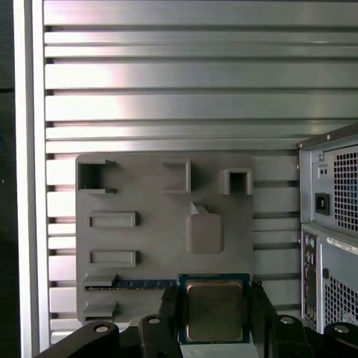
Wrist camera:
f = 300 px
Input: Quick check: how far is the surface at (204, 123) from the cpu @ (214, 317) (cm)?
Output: approx 26.5 cm
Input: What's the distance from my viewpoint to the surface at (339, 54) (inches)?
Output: I'd say 14.5 in.
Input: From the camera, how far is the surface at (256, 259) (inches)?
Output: Close to 14.5 in.
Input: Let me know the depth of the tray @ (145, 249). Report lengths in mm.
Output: The depth is 365 mm.
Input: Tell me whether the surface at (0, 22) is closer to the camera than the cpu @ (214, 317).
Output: no
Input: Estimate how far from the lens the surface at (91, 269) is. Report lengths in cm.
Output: Close to 36.5 cm.
